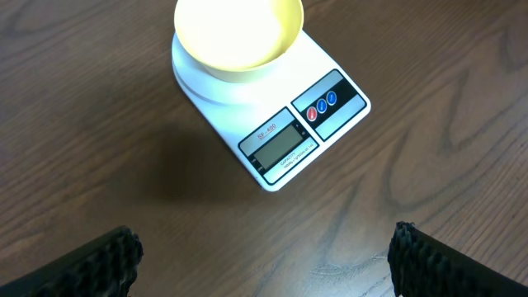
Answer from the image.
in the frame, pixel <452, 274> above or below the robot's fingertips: below
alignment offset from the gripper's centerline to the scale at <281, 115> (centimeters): right by 1.7 and down by 2.2
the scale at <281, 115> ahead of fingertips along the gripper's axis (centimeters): 20.0
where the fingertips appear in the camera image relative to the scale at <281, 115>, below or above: below
